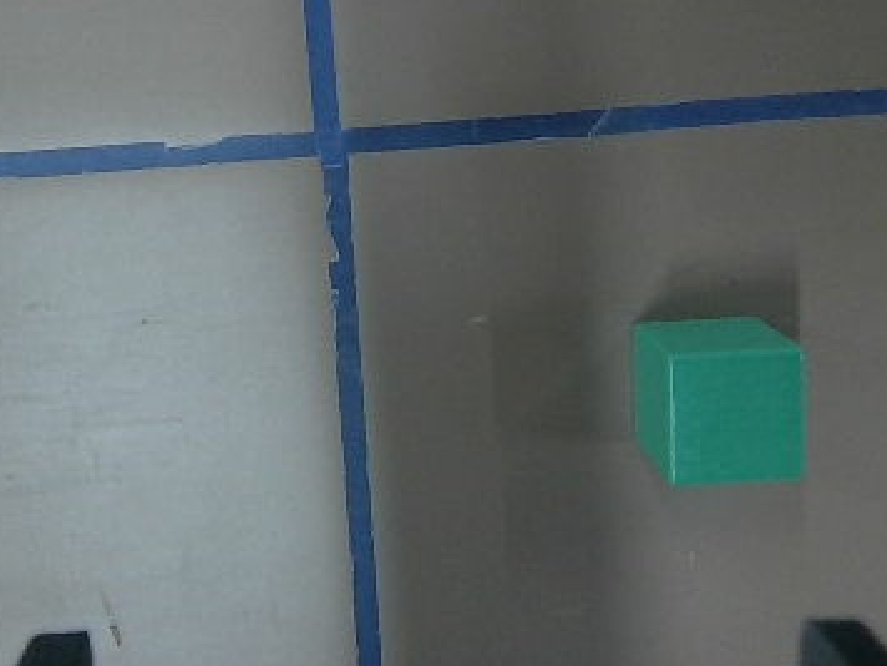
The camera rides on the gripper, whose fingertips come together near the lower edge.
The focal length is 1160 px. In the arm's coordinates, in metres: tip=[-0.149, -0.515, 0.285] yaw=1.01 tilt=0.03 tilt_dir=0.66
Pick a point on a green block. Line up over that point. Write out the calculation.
Green block: pixel (721, 382)
Where the gripper would land: (364, 291)
Error right in the picture ~ 0.124 m
Error up in the picture ~ -0.028 m
Picture right, in the arm's axes = (cos(yaw), sin(yaw)) = (cos(1.01), sin(1.01)) = (0.532, 0.847)
Picture up, in the arm's axes = (-sin(yaw), cos(yaw)) = (-0.847, 0.532)
Move = error right * picture right + error up * picture up = 0.124 * (0.532, 0.847) + (-0.028) * (-0.847, 0.532) = (0.090, 0.090) m
Target = tip + move = (-0.149, -0.515) + (0.090, 0.090) = (-0.059, -0.425) m
Length of the move = sqrt(0.090**2 + 0.090**2) = 0.127 m
Lined up already (within 0.02 m)? 0.127 >= 0.02, so no
